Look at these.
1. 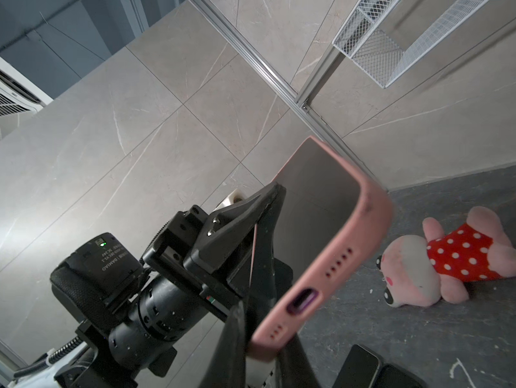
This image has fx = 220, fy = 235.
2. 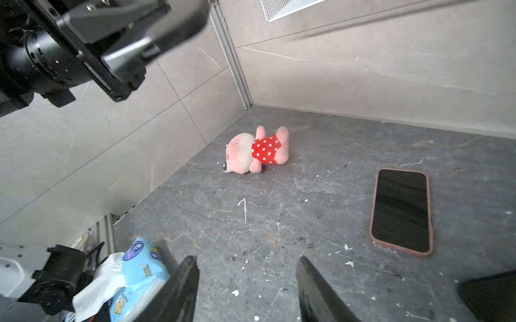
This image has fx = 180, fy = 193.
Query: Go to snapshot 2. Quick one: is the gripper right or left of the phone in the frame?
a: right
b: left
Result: b
